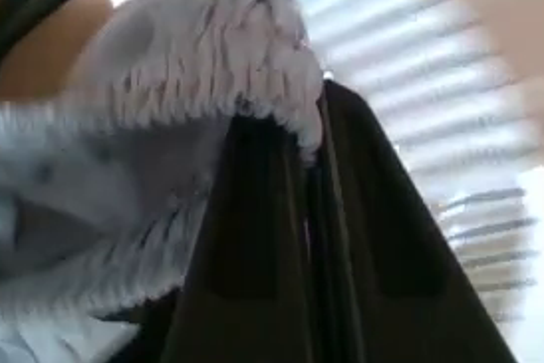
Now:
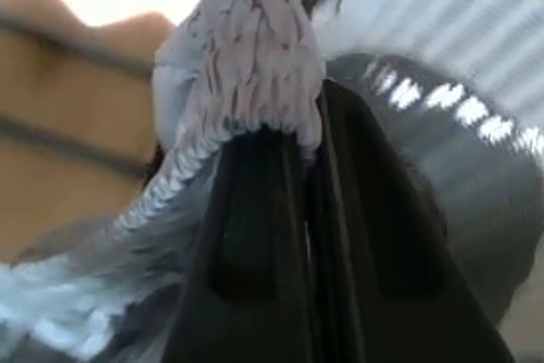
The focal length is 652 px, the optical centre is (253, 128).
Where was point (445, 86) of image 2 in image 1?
hidden
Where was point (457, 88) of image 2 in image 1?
hidden
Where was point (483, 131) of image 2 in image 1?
hidden
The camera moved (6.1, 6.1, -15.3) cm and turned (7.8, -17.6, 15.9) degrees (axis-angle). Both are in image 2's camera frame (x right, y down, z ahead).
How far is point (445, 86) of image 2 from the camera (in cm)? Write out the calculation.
Same point in image 1: hidden, so can't triangulate
Depth by eye ~ 77.3 cm
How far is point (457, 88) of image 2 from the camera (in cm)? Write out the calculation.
Same point in image 1: hidden, so can't triangulate
Depth by eye ~ 77.3 cm
